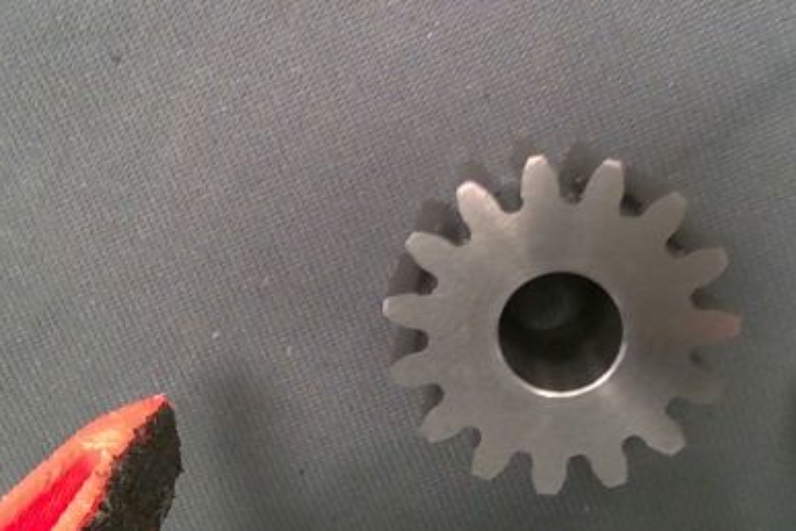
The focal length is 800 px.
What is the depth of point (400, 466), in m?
0.123
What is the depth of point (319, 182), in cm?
11.5
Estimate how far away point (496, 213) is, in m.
0.090
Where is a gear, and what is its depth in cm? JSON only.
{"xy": [564, 324], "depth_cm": 10.3}
